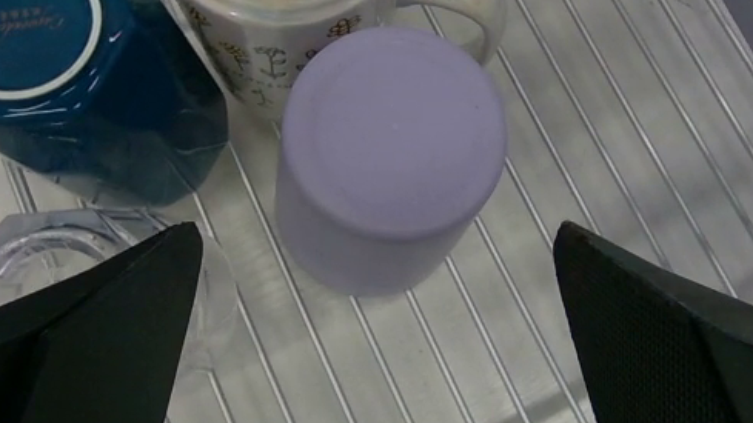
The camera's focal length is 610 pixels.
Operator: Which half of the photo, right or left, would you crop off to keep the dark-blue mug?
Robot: Right
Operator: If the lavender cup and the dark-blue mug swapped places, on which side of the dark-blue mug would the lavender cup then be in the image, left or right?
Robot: Left
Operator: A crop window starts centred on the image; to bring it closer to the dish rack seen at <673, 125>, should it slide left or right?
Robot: Right
